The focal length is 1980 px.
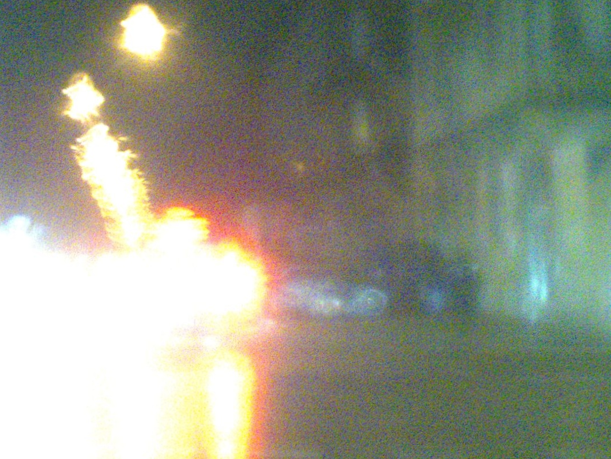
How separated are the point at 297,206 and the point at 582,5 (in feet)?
37.7

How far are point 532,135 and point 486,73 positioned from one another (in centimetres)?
517

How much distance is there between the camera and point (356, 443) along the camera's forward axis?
1350cm

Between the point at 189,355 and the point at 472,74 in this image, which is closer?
the point at 189,355

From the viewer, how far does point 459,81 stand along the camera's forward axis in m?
59.1

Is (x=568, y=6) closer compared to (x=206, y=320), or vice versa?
(x=206, y=320)

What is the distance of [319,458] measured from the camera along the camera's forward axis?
12.8m

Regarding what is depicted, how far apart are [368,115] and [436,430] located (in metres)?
62.4

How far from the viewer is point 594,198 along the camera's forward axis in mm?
40992

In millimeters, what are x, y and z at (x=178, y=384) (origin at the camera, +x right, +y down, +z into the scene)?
(-2100, 2544, 32640)

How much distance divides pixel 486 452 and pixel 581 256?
1125 inches

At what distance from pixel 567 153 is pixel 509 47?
8.51 m

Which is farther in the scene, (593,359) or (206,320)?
(593,359)

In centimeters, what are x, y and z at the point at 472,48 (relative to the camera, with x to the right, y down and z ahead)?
(467, -502, 5575)

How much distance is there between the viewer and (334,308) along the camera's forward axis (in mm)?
52003

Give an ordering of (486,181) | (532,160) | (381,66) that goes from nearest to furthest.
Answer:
(532,160)
(486,181)
(381,66)

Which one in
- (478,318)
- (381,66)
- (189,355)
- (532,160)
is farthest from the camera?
(381,66)

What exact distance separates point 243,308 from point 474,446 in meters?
19.3

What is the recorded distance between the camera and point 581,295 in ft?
135

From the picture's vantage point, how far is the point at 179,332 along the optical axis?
107 ft

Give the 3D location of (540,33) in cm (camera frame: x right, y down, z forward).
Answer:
(539, -446, 4574)

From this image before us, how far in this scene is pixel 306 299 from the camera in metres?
52.0

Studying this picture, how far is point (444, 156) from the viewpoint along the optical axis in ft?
185
